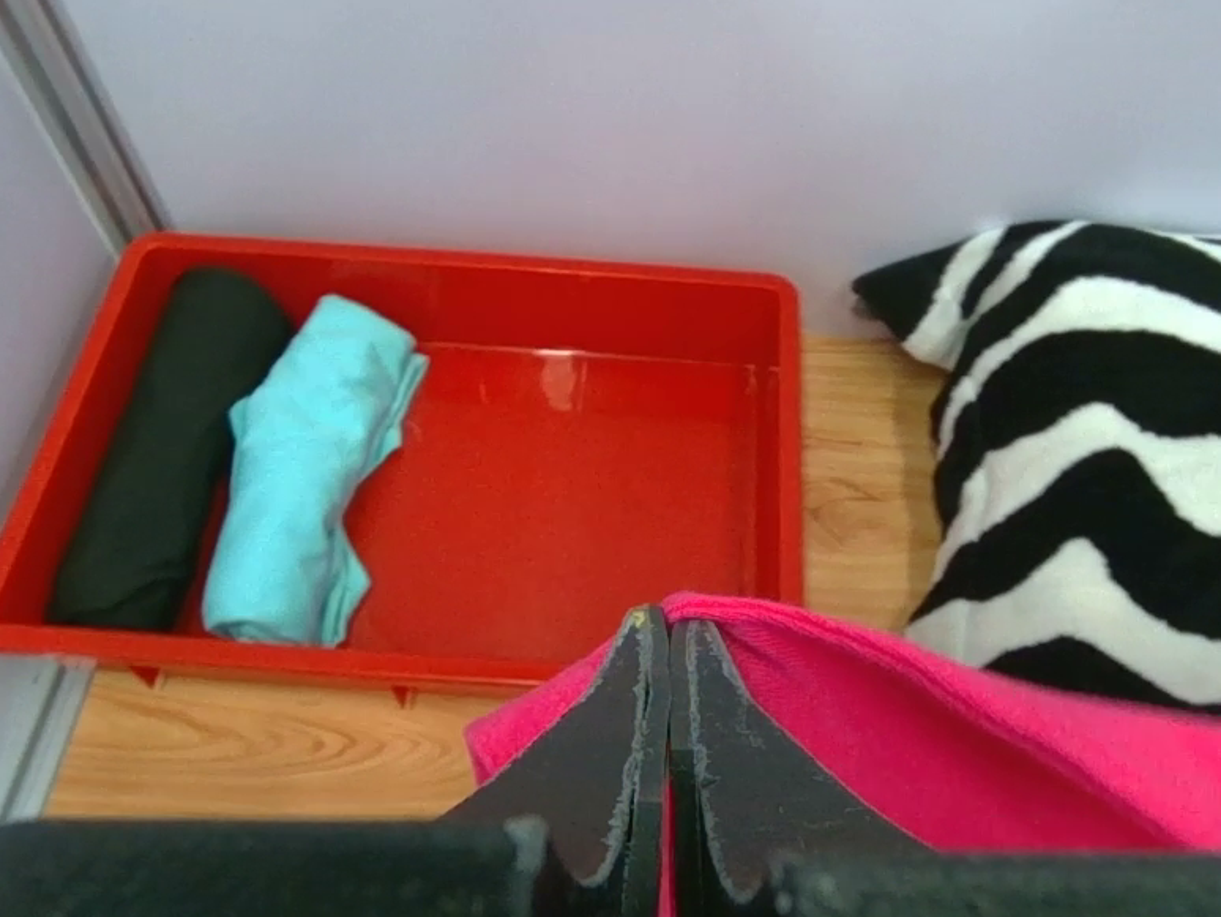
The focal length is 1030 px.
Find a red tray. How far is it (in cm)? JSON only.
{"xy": [589, 488], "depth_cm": 67.1}
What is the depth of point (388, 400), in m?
0.674
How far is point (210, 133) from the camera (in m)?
0.629
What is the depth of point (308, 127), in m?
0.621
